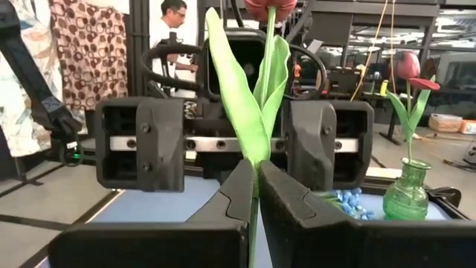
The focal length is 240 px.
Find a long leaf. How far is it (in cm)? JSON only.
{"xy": [242, 108], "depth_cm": 12.5}
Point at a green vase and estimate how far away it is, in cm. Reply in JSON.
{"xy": [405, 197], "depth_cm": 44.7}
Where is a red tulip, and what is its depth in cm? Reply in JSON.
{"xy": [420, 84], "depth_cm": 38.8}
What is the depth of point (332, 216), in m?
0.061
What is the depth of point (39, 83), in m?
0.625
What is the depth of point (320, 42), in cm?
441.7
